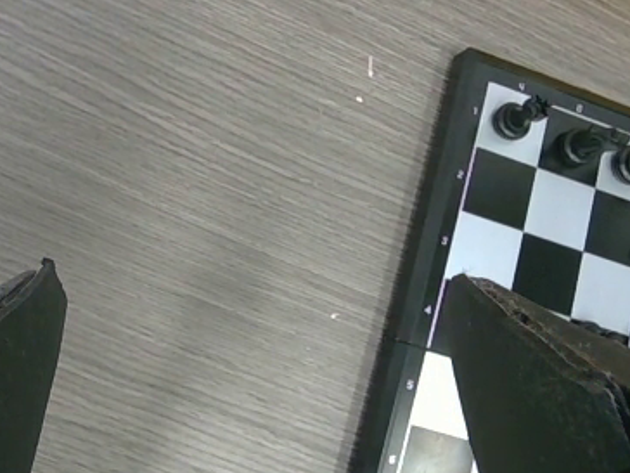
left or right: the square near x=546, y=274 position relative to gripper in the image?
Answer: Right.
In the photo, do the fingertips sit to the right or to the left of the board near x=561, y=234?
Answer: Left.
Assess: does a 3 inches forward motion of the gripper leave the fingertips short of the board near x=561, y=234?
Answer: Yes.
